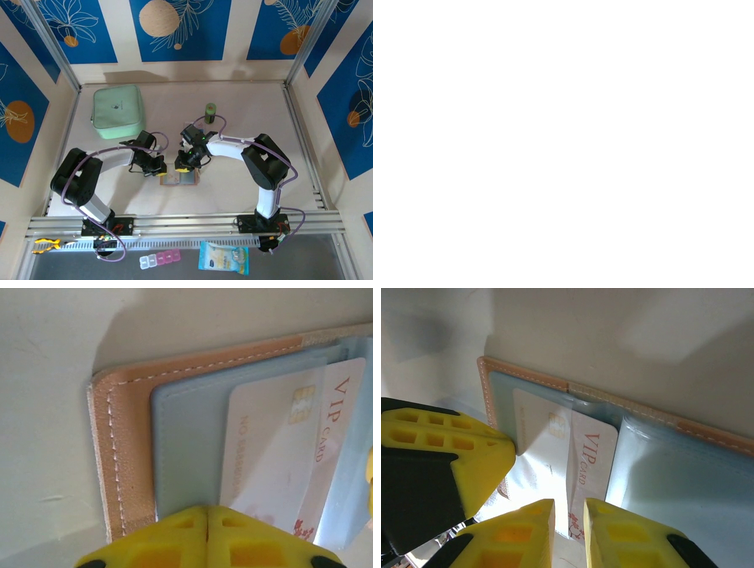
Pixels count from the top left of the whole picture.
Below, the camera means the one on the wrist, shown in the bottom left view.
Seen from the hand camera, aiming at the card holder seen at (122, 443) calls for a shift up.
